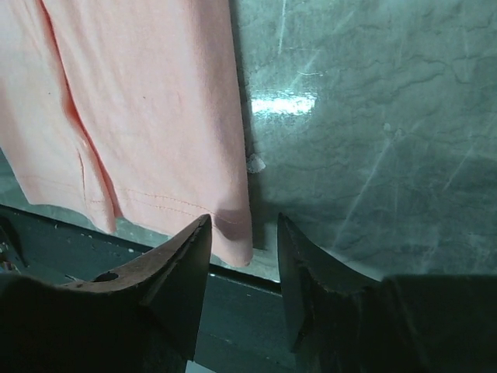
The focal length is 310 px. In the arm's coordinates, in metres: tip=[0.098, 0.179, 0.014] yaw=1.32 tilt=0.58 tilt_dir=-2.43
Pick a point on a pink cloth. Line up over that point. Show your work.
Pink cloth: at (119, 100)
Where the gripper would land: (243, 222)
Offset right in the image: about -0.078 m
Offset up in the image: about 0.047 m
Image right, in the arm's axes = (cos(yaw), sin(yaw)) = (cos(1.32), sin(1.32)) = (0.248, 0.969)
Image up, in the arm's axes = (-sin(yaw), cos(yaw)) = (-0.969, 0.248)
Move = offset right * image right + offset up * image up = -0.078 * (0.248, 0.969) + 0.047 * (-0.969, 0.248) = (-0.065, -0.064) m
Goal = tip + move = (0.098, 0.179) + (-0.065, -0.064) = (0.033, 0.115) m
Length of the move = sqrt((-0.065)^2 + (-0.064)^2) = 0.091 m
Already lined up (within 0.02 m)? 0.091 >= 0.02, so no
